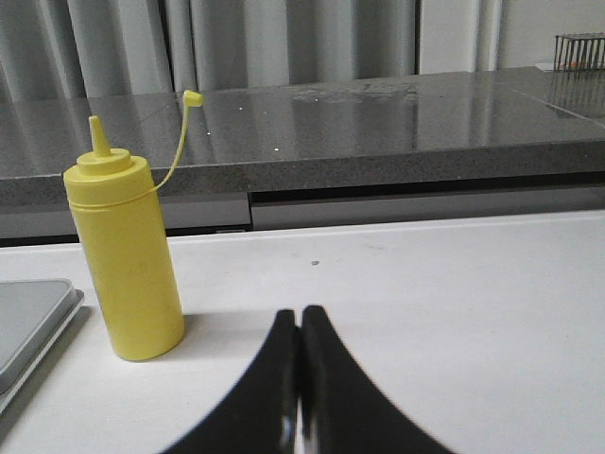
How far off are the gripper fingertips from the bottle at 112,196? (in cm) 26.1cm
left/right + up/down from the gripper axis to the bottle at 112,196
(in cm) left 13.8cm, down 3.3cm
